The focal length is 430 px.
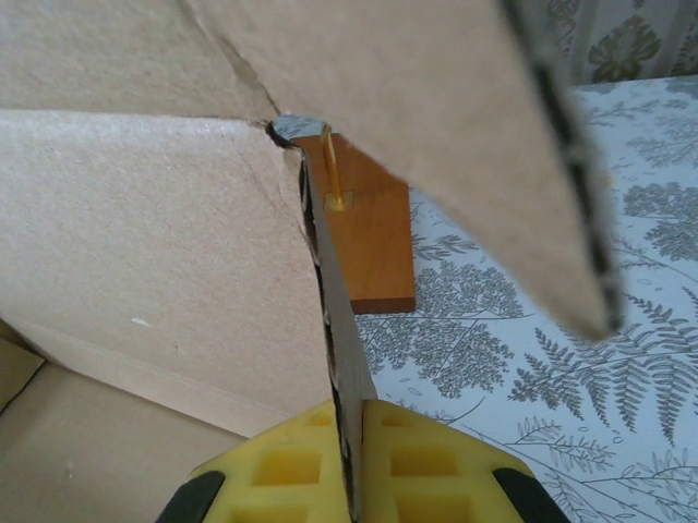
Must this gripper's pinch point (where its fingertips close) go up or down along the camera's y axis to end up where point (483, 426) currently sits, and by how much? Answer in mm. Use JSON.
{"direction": "down", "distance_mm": 60}

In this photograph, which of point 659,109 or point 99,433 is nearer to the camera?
point 99,433

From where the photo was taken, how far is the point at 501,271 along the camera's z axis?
1.029 feet

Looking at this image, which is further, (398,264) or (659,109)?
(659,109)

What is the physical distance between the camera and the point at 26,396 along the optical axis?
0.985 ft

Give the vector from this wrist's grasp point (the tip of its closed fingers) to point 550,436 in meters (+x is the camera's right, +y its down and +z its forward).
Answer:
(0.109, 0.062, 0.142)

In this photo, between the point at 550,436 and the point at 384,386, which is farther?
the point at 384,386

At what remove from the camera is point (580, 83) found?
474mm

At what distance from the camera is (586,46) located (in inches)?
17.50

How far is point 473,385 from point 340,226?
0.519 ft

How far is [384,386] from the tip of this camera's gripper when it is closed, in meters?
0.180

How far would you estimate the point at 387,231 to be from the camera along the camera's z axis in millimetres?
333

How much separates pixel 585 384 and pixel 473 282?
0.318 feet

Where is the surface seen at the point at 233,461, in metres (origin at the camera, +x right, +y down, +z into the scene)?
(-0.019, 0.032, 0.067)

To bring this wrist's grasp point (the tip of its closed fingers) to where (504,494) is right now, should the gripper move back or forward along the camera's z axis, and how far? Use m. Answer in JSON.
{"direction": "back", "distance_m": 0.036}

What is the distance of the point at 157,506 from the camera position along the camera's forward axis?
9.50 inches

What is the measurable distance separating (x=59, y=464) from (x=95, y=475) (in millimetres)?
29

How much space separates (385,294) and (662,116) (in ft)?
1.113

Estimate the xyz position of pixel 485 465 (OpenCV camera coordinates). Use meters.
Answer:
(0.020, 0.031, 0.064)

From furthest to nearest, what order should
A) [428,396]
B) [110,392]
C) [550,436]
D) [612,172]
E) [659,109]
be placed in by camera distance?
1. [659,109]
2. [612,172]
3. [110,392]
4. [428,396]
5. [550,436]

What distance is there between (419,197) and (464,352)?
0.156 metres

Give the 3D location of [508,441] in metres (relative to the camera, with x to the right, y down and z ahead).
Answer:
(0.088, 0.101, 0.236)

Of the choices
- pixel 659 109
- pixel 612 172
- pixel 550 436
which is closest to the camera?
pixel 550 436

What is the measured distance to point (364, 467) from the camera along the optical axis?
0.064 metres

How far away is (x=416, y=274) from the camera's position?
12.75 inches

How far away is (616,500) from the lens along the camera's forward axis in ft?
0.692

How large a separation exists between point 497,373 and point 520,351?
22 mm
